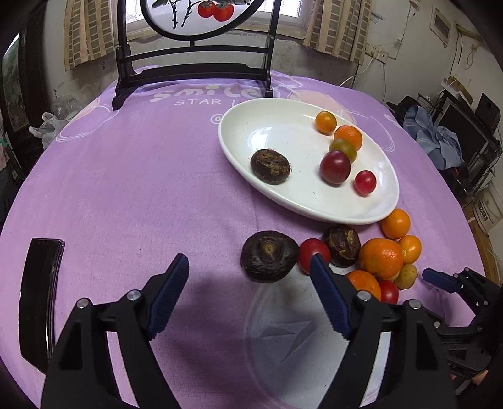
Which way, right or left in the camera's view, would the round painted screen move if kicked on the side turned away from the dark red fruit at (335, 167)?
Right.
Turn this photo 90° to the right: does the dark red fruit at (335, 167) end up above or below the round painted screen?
Below.
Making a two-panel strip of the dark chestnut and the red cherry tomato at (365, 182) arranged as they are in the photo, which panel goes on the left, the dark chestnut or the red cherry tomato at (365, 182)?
The dark chestnut.
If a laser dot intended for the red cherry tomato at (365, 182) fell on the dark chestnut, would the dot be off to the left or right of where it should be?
Left.
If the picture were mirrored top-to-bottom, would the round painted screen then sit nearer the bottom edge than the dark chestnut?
Yes.
